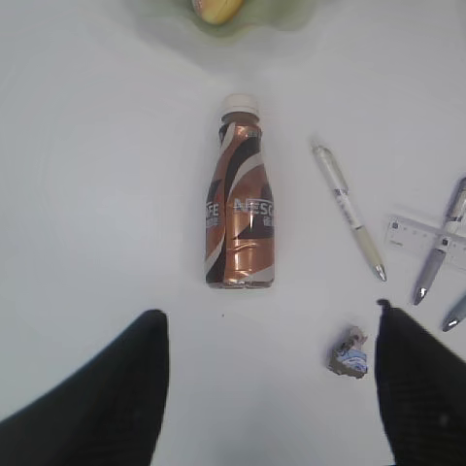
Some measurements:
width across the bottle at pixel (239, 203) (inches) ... 2.0
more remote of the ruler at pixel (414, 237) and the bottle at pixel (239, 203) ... ruler
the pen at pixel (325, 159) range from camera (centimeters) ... 44.0
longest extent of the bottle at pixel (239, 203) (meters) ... 0.163
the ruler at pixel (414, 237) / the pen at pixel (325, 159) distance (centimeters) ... 11.2
